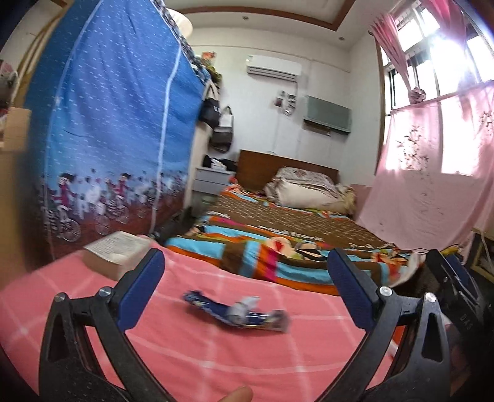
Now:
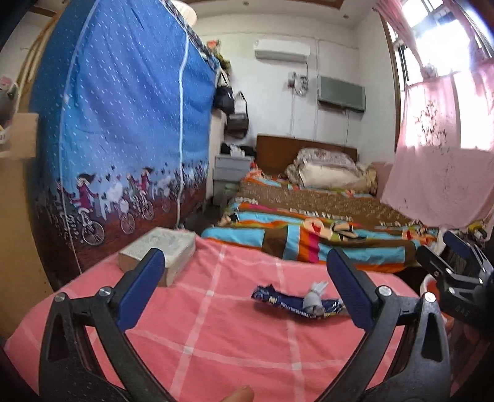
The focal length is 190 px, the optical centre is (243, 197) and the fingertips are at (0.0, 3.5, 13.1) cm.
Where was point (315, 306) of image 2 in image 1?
[236, 315]
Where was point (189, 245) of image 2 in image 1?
[142, 249]
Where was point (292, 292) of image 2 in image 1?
[224, 301]
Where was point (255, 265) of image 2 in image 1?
[199, 274]
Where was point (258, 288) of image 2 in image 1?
[190, 293]
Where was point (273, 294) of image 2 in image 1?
[202, 299]
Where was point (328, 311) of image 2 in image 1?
[251, 323]
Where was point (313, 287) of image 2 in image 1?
[243, 300]
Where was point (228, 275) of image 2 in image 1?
[173, 280]
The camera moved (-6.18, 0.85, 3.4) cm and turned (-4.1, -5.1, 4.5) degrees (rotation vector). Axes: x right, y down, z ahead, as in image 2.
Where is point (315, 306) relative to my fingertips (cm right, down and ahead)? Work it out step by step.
Match in image 1: (236, 315)
Lens distortion: too large to triangulate
Estimated depth: about 18.6 cm
Right of the camera: about 8.5 cm
Down from the camera: about 12.8 cm
From the fingertips = (right, down, depth) - fingertips = (8.5, 12.8, 18.6) - (0.0, 3.5, 13.1) = (8.5, 9.3, 5.5) cm
Is that point where the fingertips would close? no
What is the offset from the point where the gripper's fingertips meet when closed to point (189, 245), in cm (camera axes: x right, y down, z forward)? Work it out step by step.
Match in image 1: (142, 249)
Lens distortion: too large to triangulate
Estimated depth: about 30.6 cm
Right of the camera: about -9.2 cm
Down from the camera: about 8.1 cm
From the fingertips = (right, down, depth) - fingertips = (-9.2, 8.1, 30.6) - (0.0, 3.5, 13.1) = (-9.2, 4.6, 17.5) cm
Is that point where the fingertips would close? no
